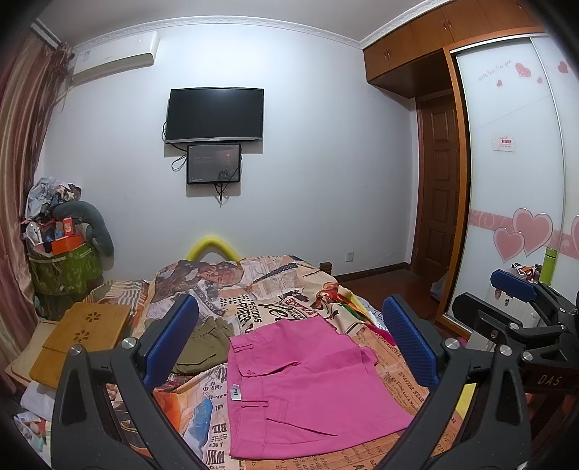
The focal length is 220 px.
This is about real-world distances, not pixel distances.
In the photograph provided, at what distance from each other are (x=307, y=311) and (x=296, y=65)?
190.3cm

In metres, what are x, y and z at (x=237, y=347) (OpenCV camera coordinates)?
(-0.130, 0.283, 0.487)

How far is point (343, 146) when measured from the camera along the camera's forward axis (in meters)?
1.847

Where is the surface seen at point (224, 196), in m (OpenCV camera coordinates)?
(-0.495, -0.274, 1.603)

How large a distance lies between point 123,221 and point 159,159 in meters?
0.547

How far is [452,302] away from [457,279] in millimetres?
169

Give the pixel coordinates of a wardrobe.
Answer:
(513, 180)

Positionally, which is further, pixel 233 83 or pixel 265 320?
pixel 233 83

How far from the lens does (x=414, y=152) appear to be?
212.2 cm

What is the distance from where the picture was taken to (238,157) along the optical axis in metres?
1.499

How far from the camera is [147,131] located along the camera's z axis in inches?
50.63

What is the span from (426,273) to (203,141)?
2.475 meters

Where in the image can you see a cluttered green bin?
(61, 260)

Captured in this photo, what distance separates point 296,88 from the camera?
158.6 centimetres

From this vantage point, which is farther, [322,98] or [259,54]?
[322,98]

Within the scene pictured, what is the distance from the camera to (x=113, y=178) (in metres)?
1.262

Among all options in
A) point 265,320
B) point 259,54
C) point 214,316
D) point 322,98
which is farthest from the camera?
point 322,98

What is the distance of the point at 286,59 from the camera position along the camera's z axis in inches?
58.55

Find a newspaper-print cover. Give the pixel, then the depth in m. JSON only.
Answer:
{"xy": [261, 289], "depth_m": 0.860}

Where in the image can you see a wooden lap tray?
(83, 336)

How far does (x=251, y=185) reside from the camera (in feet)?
5.427
